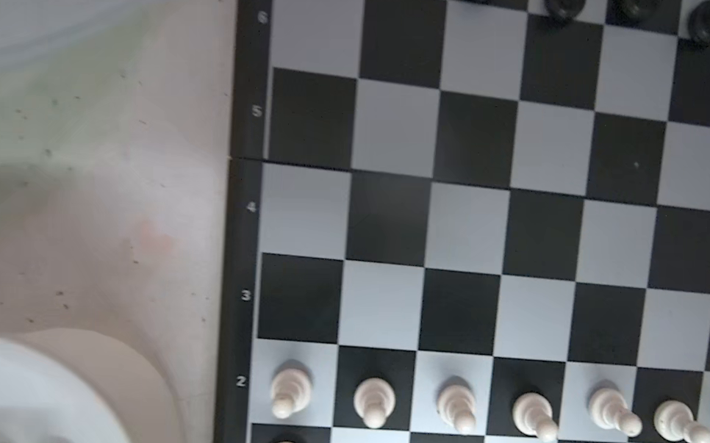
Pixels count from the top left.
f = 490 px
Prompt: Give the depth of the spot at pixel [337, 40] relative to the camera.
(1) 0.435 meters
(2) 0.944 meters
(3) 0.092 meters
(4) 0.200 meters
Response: 4

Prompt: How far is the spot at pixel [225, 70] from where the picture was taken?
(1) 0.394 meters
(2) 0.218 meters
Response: 2

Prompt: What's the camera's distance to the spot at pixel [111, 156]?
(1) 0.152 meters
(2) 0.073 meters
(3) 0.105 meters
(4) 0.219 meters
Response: 4

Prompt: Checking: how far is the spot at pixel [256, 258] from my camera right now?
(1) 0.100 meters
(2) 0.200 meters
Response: 2

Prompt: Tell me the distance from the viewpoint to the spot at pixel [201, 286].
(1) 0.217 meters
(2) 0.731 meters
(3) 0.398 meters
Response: 1

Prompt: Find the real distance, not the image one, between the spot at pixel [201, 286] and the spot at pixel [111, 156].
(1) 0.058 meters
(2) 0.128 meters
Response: 1

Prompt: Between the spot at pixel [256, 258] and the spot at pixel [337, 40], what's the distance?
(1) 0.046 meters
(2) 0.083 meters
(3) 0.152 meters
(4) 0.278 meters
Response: 2

